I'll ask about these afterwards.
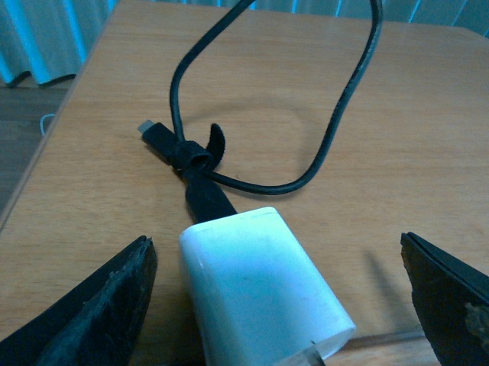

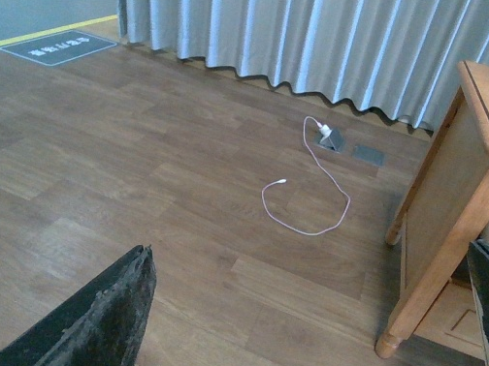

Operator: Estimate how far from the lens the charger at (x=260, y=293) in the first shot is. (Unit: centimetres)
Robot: 8.5 centimetres
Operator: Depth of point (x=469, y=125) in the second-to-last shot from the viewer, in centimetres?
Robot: 22.7 centimetres
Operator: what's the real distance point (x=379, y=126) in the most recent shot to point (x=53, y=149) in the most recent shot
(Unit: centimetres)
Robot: 133.2 centimetres
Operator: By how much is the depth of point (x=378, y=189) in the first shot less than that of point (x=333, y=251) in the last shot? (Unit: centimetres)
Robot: 85.4 centimetres
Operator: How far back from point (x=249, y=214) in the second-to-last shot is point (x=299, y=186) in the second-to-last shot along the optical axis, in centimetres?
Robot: 3.4 centimetres
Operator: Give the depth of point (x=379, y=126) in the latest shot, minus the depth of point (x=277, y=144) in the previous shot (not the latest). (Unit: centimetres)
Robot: 157.7 centimetres
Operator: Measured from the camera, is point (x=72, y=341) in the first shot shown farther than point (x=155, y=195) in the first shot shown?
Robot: No
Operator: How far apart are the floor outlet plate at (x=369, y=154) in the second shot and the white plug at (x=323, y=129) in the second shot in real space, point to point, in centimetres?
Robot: 20.7 centimetres
